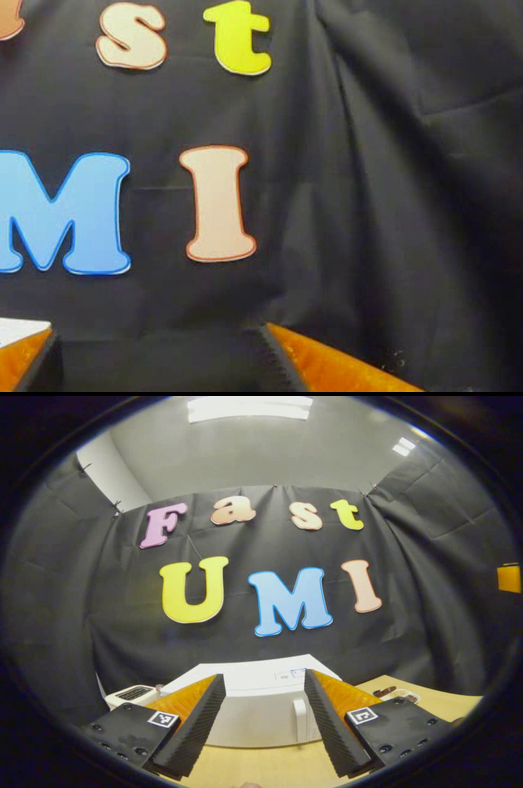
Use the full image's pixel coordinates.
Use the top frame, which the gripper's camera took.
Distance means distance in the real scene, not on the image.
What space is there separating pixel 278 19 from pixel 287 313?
36.94 inches

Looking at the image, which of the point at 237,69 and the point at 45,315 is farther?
the point at 237,69

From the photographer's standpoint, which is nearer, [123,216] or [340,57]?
[123,216]

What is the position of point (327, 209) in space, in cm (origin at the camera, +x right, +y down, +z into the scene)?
(16.8, 4.0, 96.6)

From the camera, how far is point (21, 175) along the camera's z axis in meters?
0.708

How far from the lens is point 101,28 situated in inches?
33.22

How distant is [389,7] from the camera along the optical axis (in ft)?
2.909

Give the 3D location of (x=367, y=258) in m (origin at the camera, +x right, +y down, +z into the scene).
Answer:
(0.265, 0.171, 0.918)

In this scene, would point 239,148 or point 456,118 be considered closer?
point 456,118

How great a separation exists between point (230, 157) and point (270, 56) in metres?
0.372

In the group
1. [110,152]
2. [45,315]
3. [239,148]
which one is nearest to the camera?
[45,315]

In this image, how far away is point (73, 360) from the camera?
694 millimetres

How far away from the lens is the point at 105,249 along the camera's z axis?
0.769m

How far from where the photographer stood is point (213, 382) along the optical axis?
81.0 centimetres

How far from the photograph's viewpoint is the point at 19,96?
72.7cm

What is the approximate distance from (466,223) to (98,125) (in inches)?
33.50

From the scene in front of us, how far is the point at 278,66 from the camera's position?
103.2 centimetres

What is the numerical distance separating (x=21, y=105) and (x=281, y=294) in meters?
0.796

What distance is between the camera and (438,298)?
771 mm

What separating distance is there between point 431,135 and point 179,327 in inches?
28.80

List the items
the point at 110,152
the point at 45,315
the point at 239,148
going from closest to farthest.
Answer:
the point at 45,315
the point at 110,152
the point at 239,148

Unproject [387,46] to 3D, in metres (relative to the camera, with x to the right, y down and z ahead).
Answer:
(0.352, -0.420, 0.907)

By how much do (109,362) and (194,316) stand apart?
0.223 m
